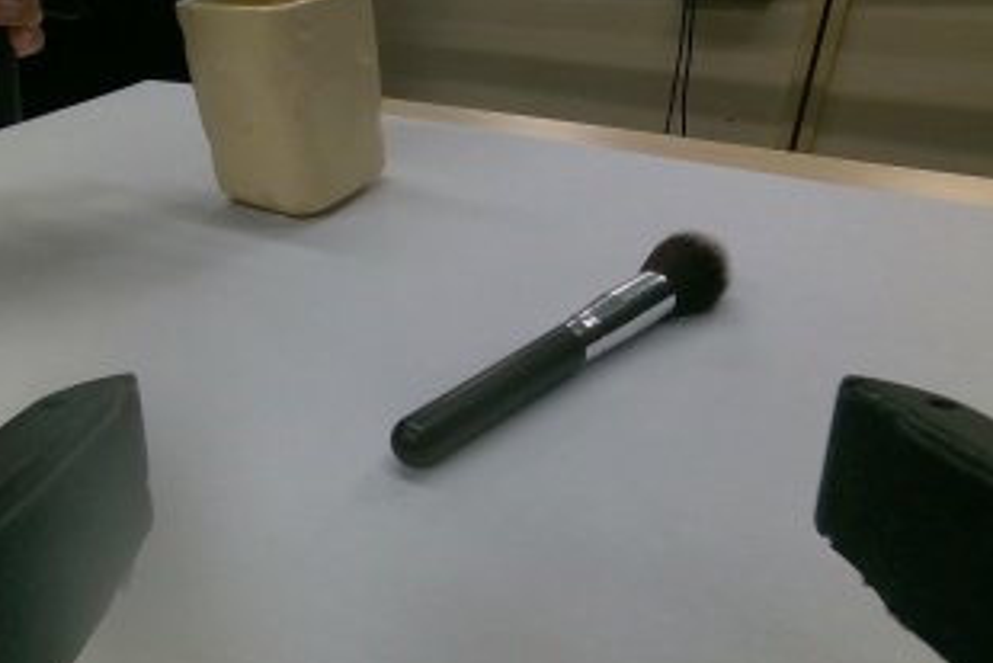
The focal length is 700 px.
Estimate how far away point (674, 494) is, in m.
0.208
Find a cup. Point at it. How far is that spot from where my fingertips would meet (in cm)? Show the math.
Where the fingertips would meet: at (473, 392), depth: about 11.2 cm
Cup: at (280, 40), depth: about 32.5 cm
Forward = object depth - fingertip depth = 32.5 - 11.2 = 21.3 cm
Right of the fingertips: about -7.4 cm
Down from the fingertips: about -15.2 cm
Distance = sqrt(forward^2 + right^2 + down^2) = sqrt(21.3^2 + (-7.4)^2 + (-15.2)^2) = 27.2 cm
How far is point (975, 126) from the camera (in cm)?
121.9
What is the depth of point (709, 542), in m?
0.193
